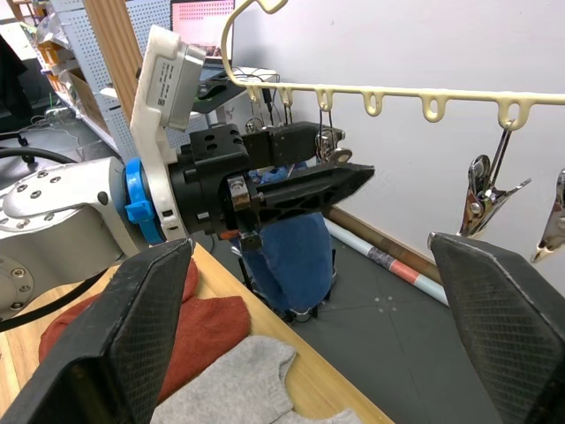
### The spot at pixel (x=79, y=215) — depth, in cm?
16.8 centimeters from the camera.

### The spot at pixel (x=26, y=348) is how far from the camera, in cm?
Its depth is about 36.7 centimeters.

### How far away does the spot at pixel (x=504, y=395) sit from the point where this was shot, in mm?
Estimated at 71 millimeters.

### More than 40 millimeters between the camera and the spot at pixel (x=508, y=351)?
Yes

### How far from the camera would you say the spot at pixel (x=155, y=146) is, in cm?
It's 17.1 centimeters away.

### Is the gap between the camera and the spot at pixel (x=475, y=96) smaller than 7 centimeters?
No

